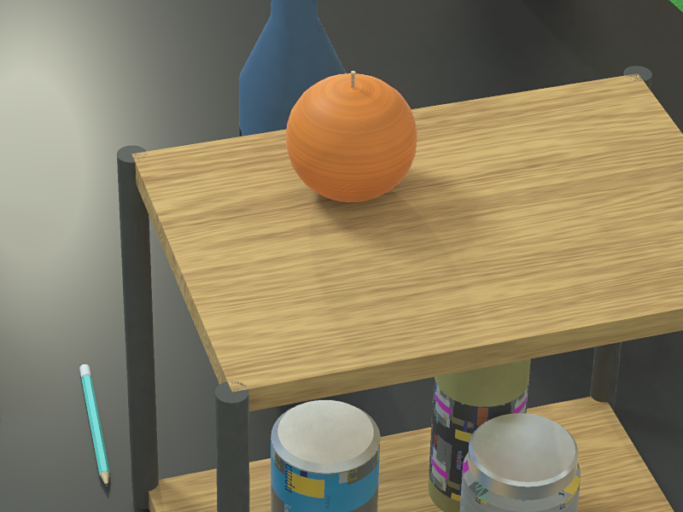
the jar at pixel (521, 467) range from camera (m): 1.49
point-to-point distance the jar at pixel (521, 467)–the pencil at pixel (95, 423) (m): 0.33
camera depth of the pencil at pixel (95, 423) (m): 1.67
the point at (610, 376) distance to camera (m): 1.67
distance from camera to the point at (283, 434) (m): 1.47
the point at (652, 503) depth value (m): 1.60
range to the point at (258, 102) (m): 1.67
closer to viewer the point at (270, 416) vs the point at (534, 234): point at (534, 234)
